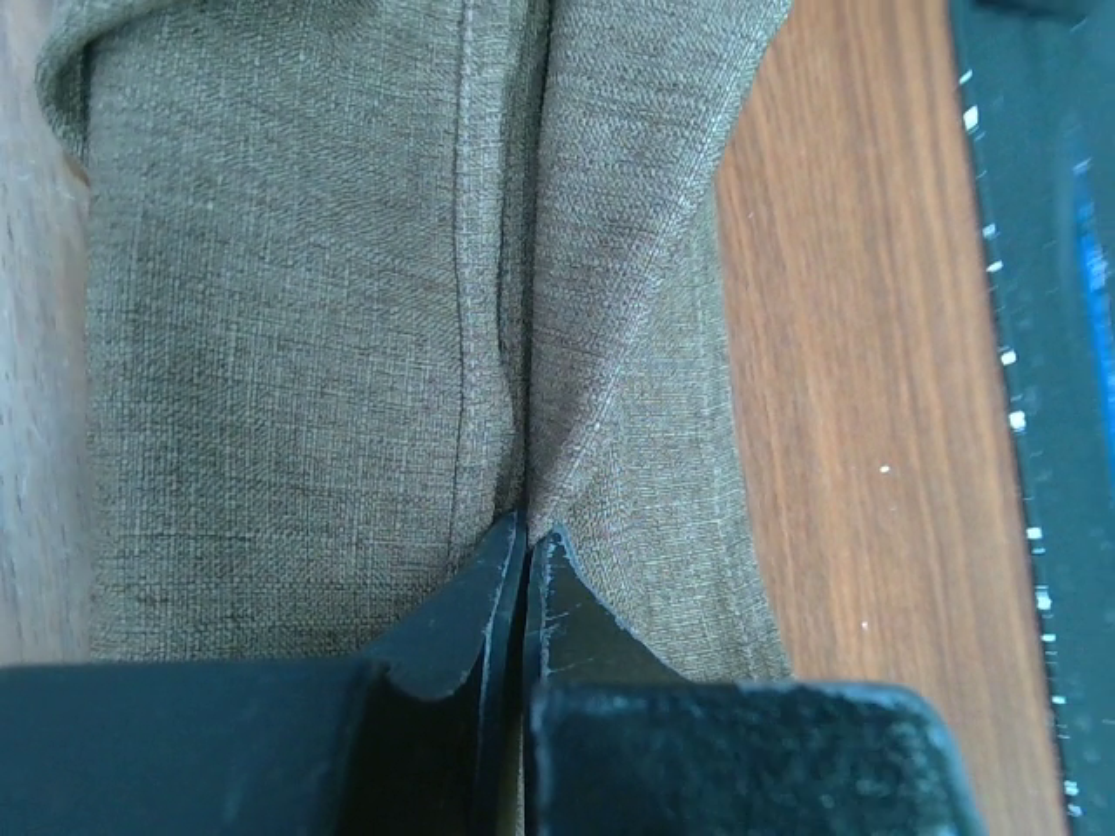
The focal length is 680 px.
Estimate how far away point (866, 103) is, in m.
0.228
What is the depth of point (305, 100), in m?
0.132
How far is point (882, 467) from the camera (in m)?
0.215
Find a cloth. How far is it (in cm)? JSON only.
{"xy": [405, 265], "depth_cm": 14.0}
